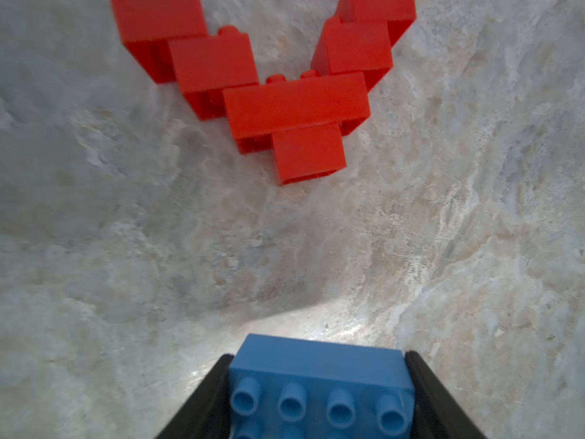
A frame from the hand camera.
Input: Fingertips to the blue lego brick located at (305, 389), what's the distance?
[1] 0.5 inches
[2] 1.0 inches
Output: 1
